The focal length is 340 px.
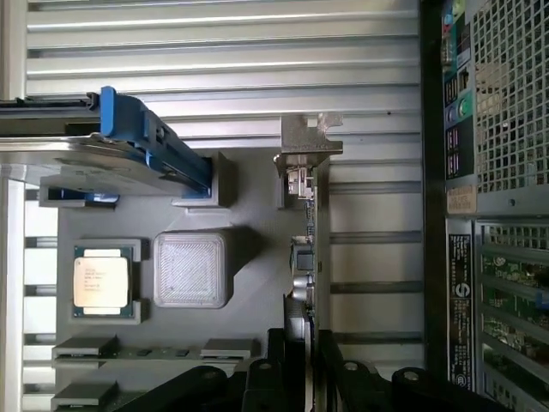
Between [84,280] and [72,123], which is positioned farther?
[84,280]

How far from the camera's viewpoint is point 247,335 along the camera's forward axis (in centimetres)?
26.1

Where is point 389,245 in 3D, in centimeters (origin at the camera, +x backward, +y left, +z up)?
(-26.6, -9.1, -2.8)

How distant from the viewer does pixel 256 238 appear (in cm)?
26.5

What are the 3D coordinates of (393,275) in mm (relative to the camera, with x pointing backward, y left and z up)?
(-265, -94, -52)

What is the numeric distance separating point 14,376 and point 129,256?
14.8 centimetres

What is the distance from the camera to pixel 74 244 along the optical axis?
26.2 cm

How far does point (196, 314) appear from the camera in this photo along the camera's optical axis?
262 millimetres

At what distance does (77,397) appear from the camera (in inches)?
9.45

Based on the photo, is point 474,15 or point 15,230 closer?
point 474,15

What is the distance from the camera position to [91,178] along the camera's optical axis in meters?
0.182

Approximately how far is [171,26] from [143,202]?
0.150m

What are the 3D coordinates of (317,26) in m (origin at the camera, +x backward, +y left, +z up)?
(-0.275, -0.036, 0.151)

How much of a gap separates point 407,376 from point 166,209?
0.218 meters

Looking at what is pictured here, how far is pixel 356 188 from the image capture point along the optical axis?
0.885 feet

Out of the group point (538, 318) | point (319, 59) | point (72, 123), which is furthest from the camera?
point (319, 59)

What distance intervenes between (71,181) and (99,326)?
0.425ft

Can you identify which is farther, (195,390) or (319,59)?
(319,59)

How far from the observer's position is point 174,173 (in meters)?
0.179

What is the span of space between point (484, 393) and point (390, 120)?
21.0 cm

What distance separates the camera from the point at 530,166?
0.159 m

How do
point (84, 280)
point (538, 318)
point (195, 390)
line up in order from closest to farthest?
point (195, 390) < point (538, 318) < point (84, 280)

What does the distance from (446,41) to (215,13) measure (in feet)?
0.597
